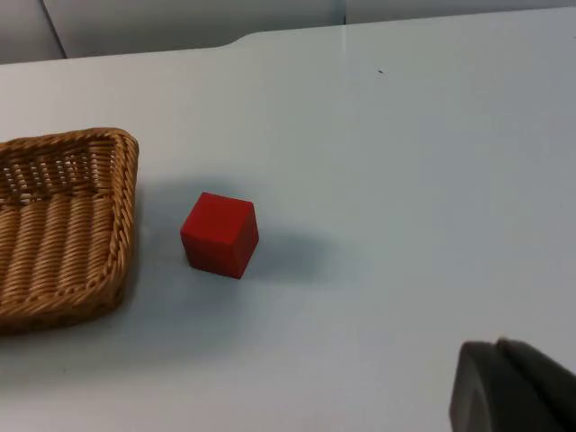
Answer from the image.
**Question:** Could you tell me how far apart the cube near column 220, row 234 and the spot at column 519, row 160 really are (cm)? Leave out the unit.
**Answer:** 31.7

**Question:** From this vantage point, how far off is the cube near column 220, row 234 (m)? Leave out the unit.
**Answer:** 0.456

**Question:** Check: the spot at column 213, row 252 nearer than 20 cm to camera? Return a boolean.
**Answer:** False

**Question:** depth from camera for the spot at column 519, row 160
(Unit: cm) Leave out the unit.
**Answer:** 56.0

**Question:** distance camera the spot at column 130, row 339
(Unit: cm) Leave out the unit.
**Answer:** 45.5

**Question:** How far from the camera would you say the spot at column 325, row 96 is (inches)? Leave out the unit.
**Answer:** 25.8

